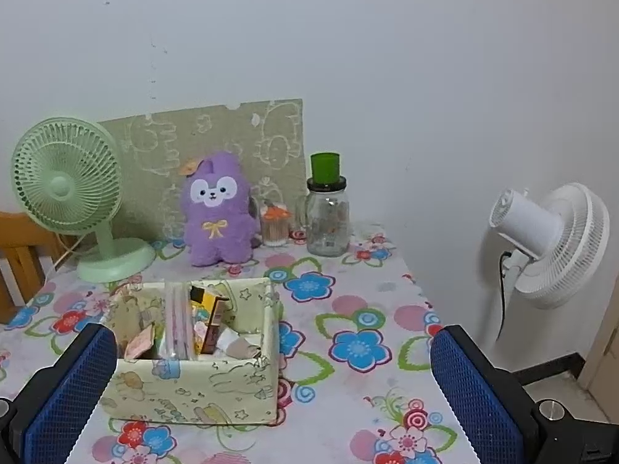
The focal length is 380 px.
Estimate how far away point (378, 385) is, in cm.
39.6
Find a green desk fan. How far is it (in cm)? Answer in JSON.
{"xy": [65, 162], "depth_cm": 55.2}
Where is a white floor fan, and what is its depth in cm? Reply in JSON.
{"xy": [558, 234], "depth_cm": 62.5}
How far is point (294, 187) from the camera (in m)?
0.81
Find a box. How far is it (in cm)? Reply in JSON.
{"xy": [208, 390], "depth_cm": 33.3}
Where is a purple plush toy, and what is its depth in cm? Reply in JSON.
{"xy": [219, 229], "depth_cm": 69.2}
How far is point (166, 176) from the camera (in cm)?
79.5
